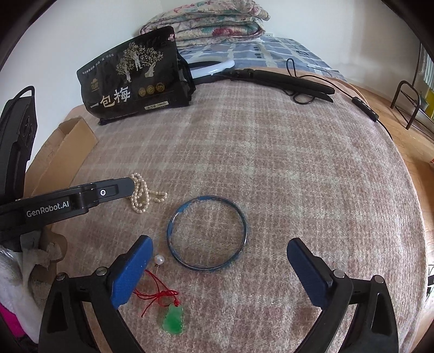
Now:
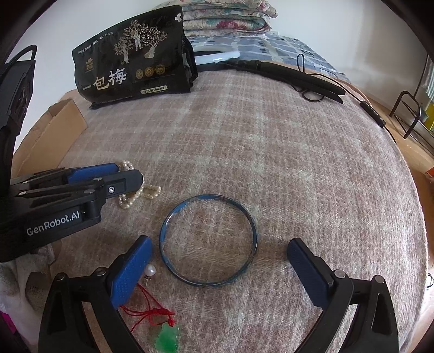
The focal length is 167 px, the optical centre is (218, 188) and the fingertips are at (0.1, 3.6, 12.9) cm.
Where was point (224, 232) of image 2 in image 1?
[220, 226]
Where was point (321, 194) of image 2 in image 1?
[306, 190]
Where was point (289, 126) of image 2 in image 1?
[278, 131]
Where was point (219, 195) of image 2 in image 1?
[215, 196]
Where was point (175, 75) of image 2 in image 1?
[174, 92]
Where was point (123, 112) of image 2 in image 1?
[130, 127]
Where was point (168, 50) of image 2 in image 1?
[165, 69]
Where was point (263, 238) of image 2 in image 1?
[253, 229]
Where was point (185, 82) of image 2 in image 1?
[184, 97]
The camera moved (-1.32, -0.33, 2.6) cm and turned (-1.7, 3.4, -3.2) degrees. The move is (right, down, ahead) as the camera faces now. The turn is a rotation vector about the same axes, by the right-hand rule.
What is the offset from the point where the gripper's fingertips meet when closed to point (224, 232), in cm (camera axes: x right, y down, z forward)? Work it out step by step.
Same point in image 1: (220, 226)
Lens distortion: small
Corrected for the turn = (220, 226) rotated by (1.7, -3.4, 3.2) degrees = (208, 221)
Shift in x = 208 − 224 = -16 px
Pixels from centre = 208 − 218 = -10 px
Depth = (focal length × move right − pixels from centre × move ahead) / shift = (167 × (-1.32) − (-10) × 2.6) / (-16) = (-220.44 − (-26)) / (-16) = -194.44 / (-16) = 12.2 cm
Right of the camera = (x − centre x) × depth / focal length = (224 − 218) × 12.2 / 167 = 0.4 cm
Down from the camera = (y − centre y) × depth / focal length = (232 − 188) × 12.2 / 167 = 3.2 cm
From the fingertips = (right, down, depth) − fingertips = (0.4, 3.2, 12.2) − (0.1, 3.6, 12.9) = (0.3, -0.4, -0.7) cm
Between the fingers? yes
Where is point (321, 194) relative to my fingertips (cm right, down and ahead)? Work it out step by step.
Same point in image 1: (306, 190)
Lens distortion: too large to triangulate
Depth by eye ≈ 12.6 cm
Right of the camera ≈ 9.0 cm
Down from the camera ≈ 0.5 cm
From the fingertips = (right, down, depth) − fingertips = (9.0, 0.5, 12.6) − (0.1, 3.6, 12.9) = (8.9, -3.1, -0.3) cm
Between the fingers? no
